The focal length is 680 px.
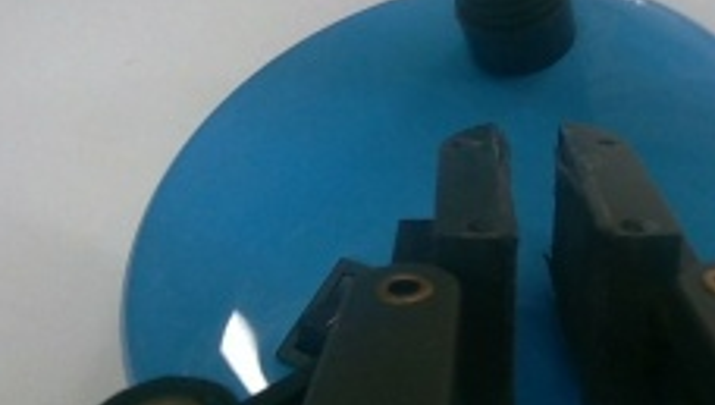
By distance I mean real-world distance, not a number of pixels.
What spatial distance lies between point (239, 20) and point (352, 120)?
0.347ft

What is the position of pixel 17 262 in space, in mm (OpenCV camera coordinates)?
(-86, 15, 193)

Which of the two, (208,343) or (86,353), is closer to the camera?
(208,343)

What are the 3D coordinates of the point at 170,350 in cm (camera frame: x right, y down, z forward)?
(-3.2, 2.6, 12.8)

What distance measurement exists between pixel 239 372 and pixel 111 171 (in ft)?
0.347

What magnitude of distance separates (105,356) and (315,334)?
7.6cm

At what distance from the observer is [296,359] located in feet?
0.355

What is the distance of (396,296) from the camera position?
7.2cm

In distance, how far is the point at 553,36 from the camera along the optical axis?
0.135 m

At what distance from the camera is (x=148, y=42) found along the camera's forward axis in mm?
245

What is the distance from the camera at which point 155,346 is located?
130 mm

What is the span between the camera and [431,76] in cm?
14.8

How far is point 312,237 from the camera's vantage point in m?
0.131

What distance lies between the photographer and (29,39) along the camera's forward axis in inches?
10.70

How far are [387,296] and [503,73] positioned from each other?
0.084 m

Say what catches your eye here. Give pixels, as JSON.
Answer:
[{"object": "black rocker switch", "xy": [333, 306]}]

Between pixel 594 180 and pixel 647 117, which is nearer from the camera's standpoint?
pixel 594 180

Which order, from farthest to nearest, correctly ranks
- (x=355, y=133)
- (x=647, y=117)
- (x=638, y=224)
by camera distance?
(x=355, y=133) → (x=647, y=117) → (x=638, y=224)
